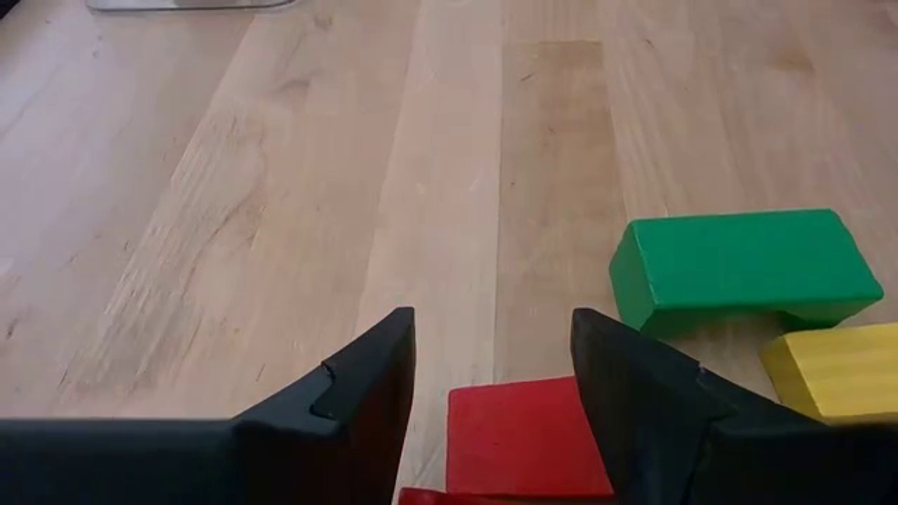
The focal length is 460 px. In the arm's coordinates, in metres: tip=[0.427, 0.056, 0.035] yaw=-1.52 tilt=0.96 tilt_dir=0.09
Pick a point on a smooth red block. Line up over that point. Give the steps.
Smooth red block: pixel (522, 450)
Where the gripper would land: (493, 379)
Error right in the image ≈ 0.007 m
Error up in the image ≈ -0.020 m
Image right, in the arm's axes = (cos(yaw), sin(yaw)) = (cos(-1.52), sin(-1.52)) = (0.051, -0.999)
Image up, in the arm's axes = (-sin(yaw), cos(yaw)) = (0.999, 0.051)
Move = error right × image right + error up × image up = 0.007 × (0.051, -0.999) + (-0.020) × (0.999, 0.051) = (-0.020, -0.008) m
Goal = tip + move = (0.427, 0.056) + (-0.020, -0.008) = (0.407, 0.048) m
Length of the move = √((-0.020)² + (-0.008)²) = 0.022 m
Lined up already (within 0.02 m)? 0.022 ≥ 0.02, so no
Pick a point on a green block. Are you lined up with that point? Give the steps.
Green block: pixel (703, 267)
Where the gripper would land: (493, 379)
Error right in the image ≈ 0.059 m
Error up in the image ≈ 0.022 m
Image right, in the arm's axes = (cos(yaw), sin(yaw)) = (cos(-1.52), sin(-1.52)) = (0.051, -0.999)
Image up, in the arm's axes = (-sin(yaw), cos(yaw)) = (0.999, 0.051)
Move = error right × image right + error up × image up = 0.059 × (0.051, -0.999) + 0.022 × (0.999, 0.051) = (0.025, -0.058) m
Goal = tip + move = (0.427, 0.056) + (0.025, -0.058) = (0.452, -0.002) m
Length of the move = √(0.025² + (-0.058)²) = 0.063 m
Lined up (within 0.02 m)? 0.063 ≥ 0.02, so no
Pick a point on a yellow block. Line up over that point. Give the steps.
Yellow block: pixel (831, 366)
Where the gripper would land: (493, 379)
Error right in the image ≈ 0.093 m
Error up in the image ≈ -0.002 m
Image right, in the arm's axes = (cos(yaw), sin(yaw)) = (cos(-1.52), sin(-1.52)) = (0.051, -0.999)
Image up, in the arm's axes = (-sin(yaw), cos(yaw)) = (0.999, 0.051)
Move = error right × image right + error up × image up = 0.093 × (0.051, -0.999) + (-0.002) × (0.999, 0.051) = (0.003, -0.093) m
Goal = tip + move = (0.427, 0.056) + (0.003, -0.093) = (0.430, -0.037) m
Length of the move = √(0.003² + (-0.093)²) = 0.093 m
Lined up already (within 0.02 m)? 0.093 ≥ 0.02, so no
